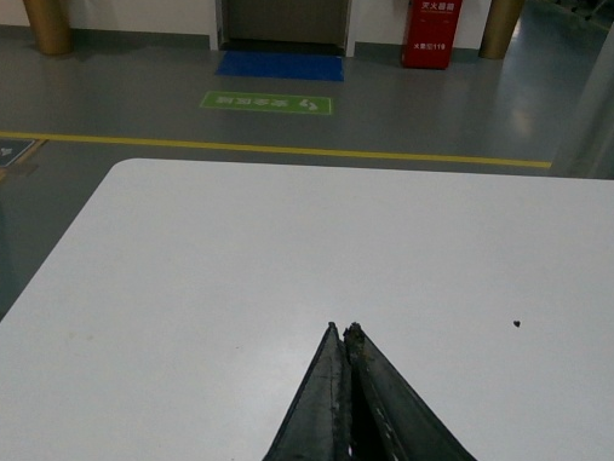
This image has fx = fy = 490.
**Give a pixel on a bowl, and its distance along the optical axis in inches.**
No bowl in view

